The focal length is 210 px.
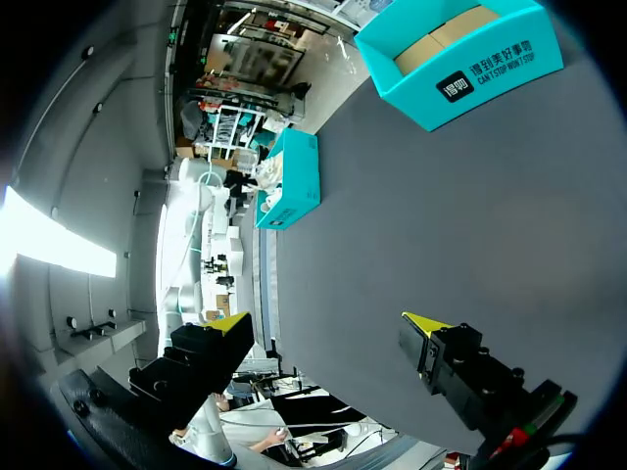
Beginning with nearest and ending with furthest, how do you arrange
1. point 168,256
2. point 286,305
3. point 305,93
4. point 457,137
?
point 457,137 < point 286,305 < point 305,93 < point 168,256

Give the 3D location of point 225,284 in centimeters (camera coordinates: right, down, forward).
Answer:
(-210.8, 90.4, 384.8)

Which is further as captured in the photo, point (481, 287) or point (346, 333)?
point (346, 333)

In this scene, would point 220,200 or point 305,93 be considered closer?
point 305,93

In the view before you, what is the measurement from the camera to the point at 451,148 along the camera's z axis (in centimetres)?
29.7

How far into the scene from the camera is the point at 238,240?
2.267 meters

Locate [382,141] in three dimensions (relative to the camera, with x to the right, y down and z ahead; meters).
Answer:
(0.135, -0.244, 0.449)

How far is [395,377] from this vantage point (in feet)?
1.198

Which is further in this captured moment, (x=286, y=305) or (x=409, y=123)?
(x=286, y=305)

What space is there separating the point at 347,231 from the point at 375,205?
4.77 inches

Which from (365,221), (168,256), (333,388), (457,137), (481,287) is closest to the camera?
(481,287)

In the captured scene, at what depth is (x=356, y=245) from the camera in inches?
20.42

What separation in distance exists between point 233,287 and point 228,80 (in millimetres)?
4137

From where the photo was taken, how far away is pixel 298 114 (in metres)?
2.893

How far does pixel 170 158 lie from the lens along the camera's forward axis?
12.457ft

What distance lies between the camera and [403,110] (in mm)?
283

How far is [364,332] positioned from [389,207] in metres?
0.305

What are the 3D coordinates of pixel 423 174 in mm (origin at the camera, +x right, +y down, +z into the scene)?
(187, -128, 353)

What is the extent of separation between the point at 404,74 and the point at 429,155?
0.809 ft

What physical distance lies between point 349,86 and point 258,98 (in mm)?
1544

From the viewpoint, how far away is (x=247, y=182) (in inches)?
32.14

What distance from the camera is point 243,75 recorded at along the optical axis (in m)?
2.684

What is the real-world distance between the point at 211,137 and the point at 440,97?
422.6 centimetres
